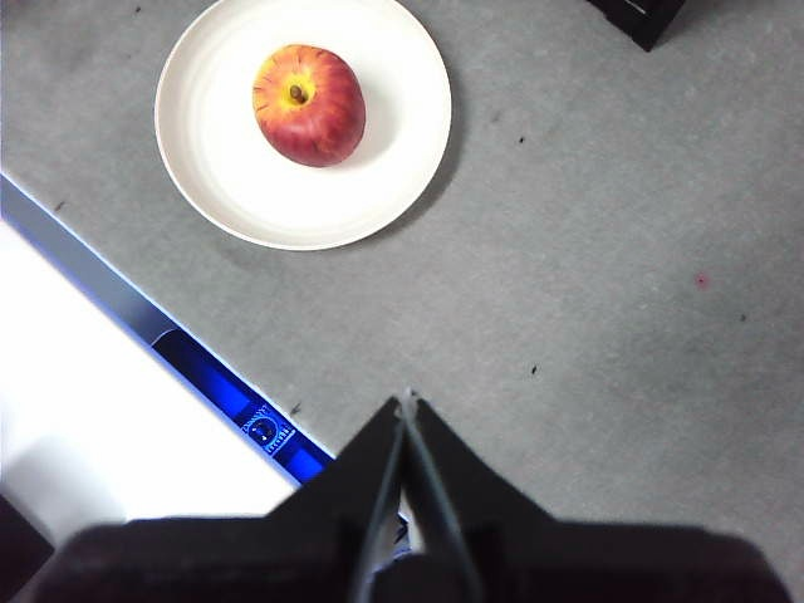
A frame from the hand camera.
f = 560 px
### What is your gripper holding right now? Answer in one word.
Nothing

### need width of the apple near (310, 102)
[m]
0.069 m

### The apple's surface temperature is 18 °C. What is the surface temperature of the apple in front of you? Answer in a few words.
18 °C

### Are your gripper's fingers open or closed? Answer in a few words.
They are closed

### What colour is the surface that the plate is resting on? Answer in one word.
Grey

